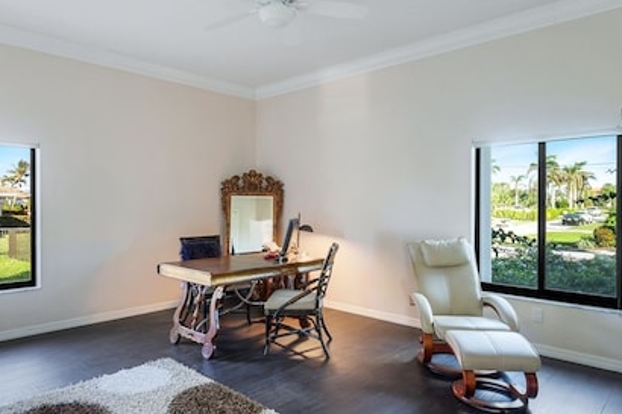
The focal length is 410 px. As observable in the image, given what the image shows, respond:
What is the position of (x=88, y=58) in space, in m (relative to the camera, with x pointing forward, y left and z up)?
(4.48, 2.48, 1.65)

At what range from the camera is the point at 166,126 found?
205 inches

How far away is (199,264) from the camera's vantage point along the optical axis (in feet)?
12.8

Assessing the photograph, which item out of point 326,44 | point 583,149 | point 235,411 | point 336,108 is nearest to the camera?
point 235,411

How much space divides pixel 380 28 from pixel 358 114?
118cm

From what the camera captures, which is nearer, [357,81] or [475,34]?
[475,34]

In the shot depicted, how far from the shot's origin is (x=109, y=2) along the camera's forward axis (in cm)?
347

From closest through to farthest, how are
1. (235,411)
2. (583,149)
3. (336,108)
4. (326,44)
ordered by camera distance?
(235,411)
(583,149)
(326,44)
(336,108)

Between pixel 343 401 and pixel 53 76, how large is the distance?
168 inches

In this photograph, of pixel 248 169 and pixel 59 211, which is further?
pixel 248 169

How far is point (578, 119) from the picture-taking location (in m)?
3.70

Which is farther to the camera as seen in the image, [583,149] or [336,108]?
[336,108]

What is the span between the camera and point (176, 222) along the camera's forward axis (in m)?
5.31

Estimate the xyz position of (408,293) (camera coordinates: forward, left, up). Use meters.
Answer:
(4.68, -1.08, -0.98)

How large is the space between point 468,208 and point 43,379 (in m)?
4.06

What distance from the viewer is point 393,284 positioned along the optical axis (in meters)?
4.81

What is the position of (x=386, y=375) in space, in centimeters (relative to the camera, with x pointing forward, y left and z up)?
(329, -59, -135)

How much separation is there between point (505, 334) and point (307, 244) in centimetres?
302

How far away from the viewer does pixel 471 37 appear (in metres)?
4.23

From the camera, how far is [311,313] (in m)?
3.87

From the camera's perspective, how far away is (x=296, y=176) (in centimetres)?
581

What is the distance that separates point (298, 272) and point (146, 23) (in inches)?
112

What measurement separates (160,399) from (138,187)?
2895 millimetres
